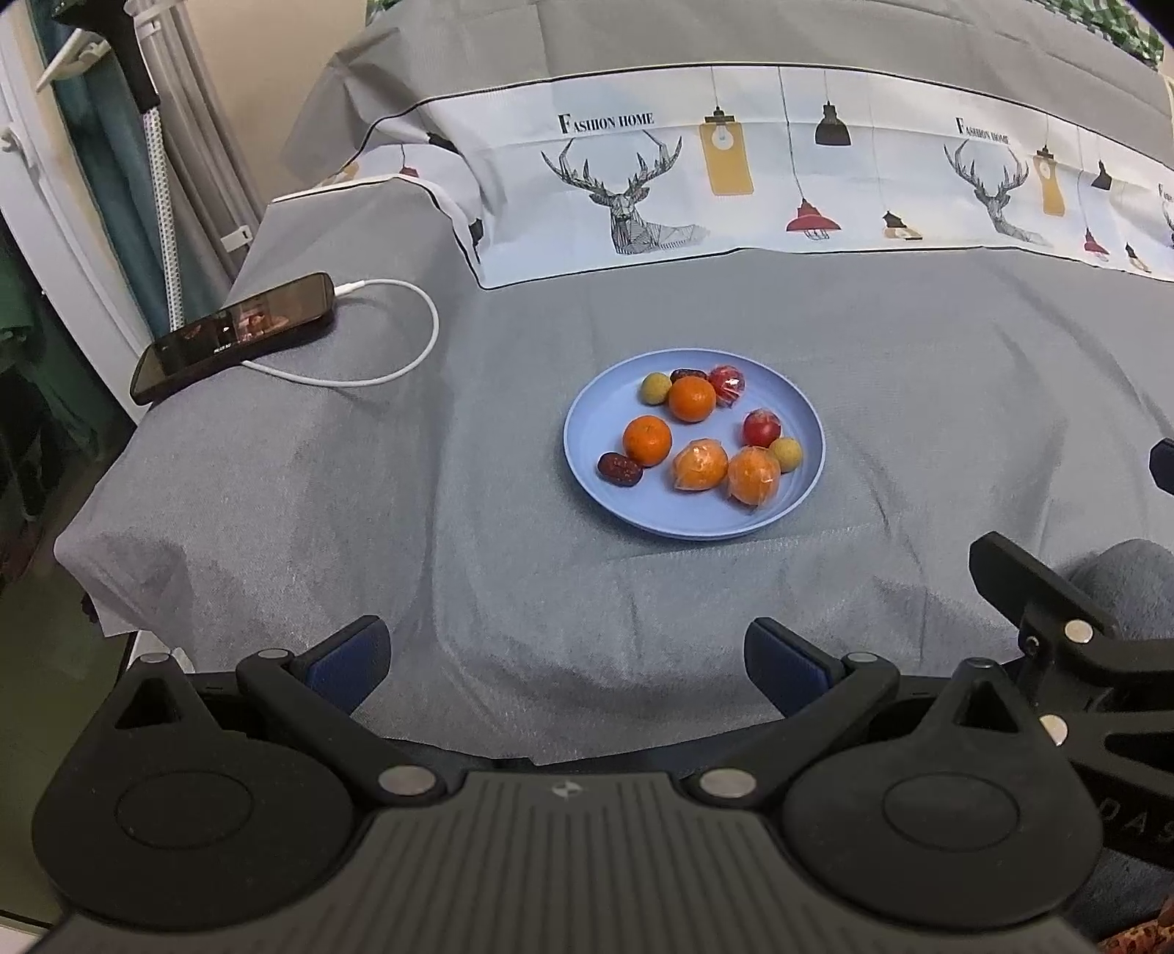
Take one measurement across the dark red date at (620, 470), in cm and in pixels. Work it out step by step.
Real span ≈ 3.3 cm
Opposite edges: (598, 460), (640, 479)
Span in pixels = √((640 - 598)² + (479 - 460)²) = 46 px
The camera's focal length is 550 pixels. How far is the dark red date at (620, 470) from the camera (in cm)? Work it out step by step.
Depth = focal length × real span / span in pixels = 550 × 3.3 / 46 = 39.5 cm
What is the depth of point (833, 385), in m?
0.447
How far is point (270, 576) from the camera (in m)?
0.235
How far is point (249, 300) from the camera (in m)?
0.346
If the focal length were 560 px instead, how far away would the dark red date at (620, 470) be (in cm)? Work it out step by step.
Depth = focal length × real span / span in pixels = 560 × 3.3 / 46 = 40.2 cm
